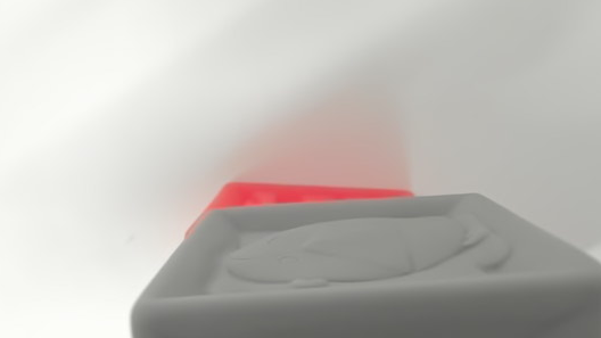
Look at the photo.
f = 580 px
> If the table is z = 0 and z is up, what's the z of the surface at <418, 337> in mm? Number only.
104
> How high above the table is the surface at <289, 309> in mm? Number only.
106
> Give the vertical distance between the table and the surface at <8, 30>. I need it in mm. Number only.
0
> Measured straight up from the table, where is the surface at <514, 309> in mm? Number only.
104
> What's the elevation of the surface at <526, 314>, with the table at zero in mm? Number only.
104
